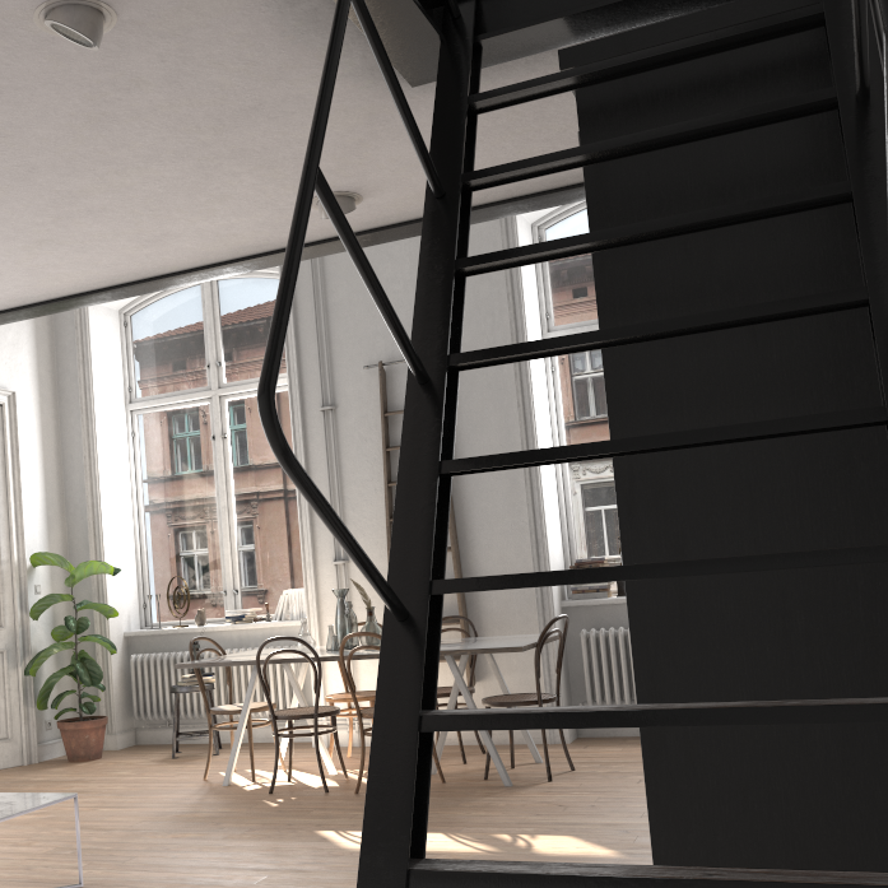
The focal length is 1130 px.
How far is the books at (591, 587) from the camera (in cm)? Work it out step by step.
Edges: (570, 590), (611, 587)
Physical span ~ 28.9 cm
Apparent span = sqrt((611 - 570)**2 + (590 - 587)**2) = 41 px
Depth = focal length * physical span / apparent span = 1130 * 28.9 / 41 = 796.5 cm
